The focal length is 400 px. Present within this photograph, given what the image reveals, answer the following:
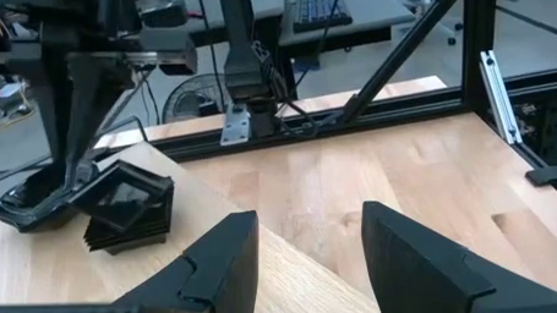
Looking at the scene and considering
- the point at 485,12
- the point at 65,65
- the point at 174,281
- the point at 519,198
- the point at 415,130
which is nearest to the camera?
the point at 174,281

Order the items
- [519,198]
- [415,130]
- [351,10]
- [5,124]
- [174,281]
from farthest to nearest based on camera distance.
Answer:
[5,124] → [351,10] → [415,130] → [519,198] → [174,281]

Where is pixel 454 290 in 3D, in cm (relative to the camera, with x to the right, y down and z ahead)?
(2.7, 2.1, 6.2)

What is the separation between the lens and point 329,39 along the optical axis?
1.001 meters

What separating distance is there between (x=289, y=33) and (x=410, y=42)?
47.0cm

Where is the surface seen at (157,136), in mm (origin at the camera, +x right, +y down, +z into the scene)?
(-253, -42, 820)

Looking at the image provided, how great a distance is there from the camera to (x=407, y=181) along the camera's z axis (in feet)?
1.796

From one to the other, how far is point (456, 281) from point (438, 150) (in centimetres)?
56.8

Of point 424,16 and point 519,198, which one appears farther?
point 424,16

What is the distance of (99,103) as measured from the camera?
0.293 m

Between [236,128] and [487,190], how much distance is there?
42.6 centimetres

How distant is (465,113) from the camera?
665 millimetres

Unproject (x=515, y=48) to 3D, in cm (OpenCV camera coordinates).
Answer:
(160.5, -73.3, 268.1)

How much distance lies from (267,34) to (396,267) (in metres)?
1.004

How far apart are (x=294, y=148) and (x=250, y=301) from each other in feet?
1.936

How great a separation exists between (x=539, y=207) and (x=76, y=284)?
1.581ft

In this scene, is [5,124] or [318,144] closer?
[318,144]

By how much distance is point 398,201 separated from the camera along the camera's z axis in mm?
518

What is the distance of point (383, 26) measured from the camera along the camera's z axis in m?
0.976

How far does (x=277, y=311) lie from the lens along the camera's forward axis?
0.236m

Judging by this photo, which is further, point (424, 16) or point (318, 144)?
point (318, 144)

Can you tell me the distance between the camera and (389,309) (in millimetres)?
88

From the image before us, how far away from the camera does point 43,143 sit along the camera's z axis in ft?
9.702
